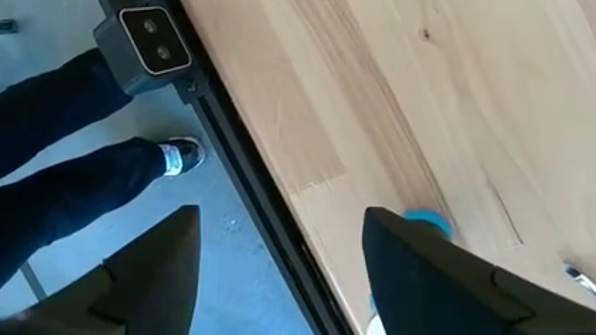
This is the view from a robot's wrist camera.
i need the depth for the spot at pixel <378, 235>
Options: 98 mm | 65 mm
98 mm
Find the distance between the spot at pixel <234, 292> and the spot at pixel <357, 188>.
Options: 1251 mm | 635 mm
1251 mm
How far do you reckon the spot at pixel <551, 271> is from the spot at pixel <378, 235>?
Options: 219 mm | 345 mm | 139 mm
219 mm
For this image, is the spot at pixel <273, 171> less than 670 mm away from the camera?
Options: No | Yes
Yes
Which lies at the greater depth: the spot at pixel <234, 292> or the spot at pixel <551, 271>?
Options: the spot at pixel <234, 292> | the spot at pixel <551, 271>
the spot at pixel <234, 292>
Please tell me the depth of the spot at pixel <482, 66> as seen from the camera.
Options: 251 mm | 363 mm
251 mm
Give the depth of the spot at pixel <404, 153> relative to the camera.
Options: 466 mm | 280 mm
280 mm
